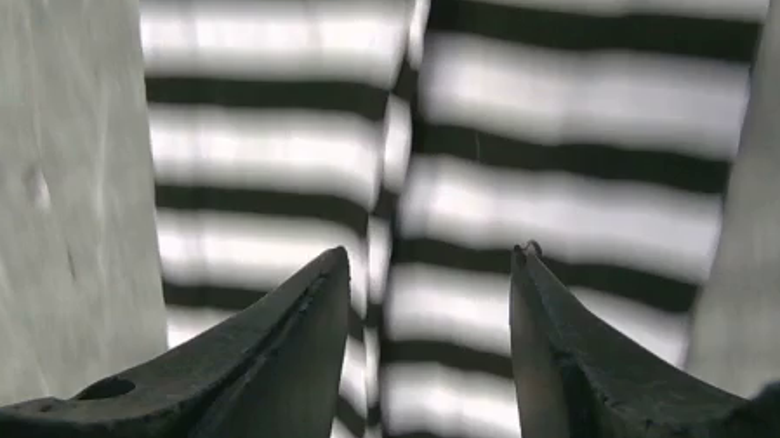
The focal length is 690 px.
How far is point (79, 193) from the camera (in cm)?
26.0
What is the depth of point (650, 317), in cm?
22.0
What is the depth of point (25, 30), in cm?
24.4
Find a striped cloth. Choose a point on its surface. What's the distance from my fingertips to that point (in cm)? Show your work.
Where the fingertips would meet: at (427, 267), depth ~ 14.9 cm
Striped cloth: at (374, 91), depth ~ 21.8 cm
Ahead = object depth - fingertip depth = 21.8 - 14.9 = 6.9 cm
Right of the fingertips ~ -1.9 cm
Down from the fingertips ~ -4.8 cm
Straight-line distance = sqrt(ahead**2 + right**2 + down**2) = sqrt(6.9**2 + (-1.9)**2 + (-4.8)**2) = 8.6 cm
